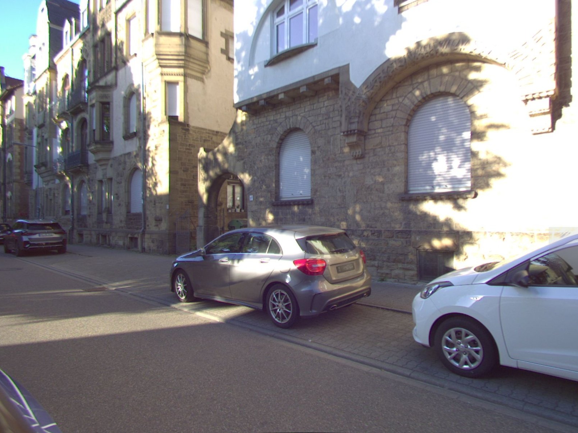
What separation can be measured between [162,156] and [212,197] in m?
3.60

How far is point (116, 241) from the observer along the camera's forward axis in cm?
1870

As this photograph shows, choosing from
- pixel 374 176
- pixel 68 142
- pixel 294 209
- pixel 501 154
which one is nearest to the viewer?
pixel 501 154

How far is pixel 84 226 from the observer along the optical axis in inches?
869

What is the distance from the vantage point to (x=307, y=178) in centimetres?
1004

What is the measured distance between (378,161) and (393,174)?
0.49 metres

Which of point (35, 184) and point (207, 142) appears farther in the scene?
point (35, 184)

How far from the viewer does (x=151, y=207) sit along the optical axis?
1606cm

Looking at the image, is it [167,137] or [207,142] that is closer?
[167,137]

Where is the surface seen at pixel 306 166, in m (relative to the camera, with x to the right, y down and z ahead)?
(0.51, -1.36, 10.06)

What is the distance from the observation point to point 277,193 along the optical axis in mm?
10781

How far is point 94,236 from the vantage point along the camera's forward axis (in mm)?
20700

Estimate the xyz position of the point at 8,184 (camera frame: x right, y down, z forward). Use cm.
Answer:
(-2814, -310, 3764)

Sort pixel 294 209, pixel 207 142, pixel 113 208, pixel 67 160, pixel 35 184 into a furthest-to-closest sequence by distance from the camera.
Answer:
1. pixel 35 184
2. pixel 67 160
3. pixel 113 208
4. pixel 207 142
5. pixel 294 209

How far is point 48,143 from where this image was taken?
26.0 meters

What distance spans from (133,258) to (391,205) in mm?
10691

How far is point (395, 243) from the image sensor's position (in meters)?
7.88

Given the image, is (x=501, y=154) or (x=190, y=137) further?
(x=190, y=137)

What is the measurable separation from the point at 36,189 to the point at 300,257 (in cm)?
3268

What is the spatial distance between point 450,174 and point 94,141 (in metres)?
18.2

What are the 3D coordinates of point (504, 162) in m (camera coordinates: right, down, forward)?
(3.97, -0.97, 6.45)

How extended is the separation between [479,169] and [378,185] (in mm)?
2174

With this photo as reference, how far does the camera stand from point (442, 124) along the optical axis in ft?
24.5
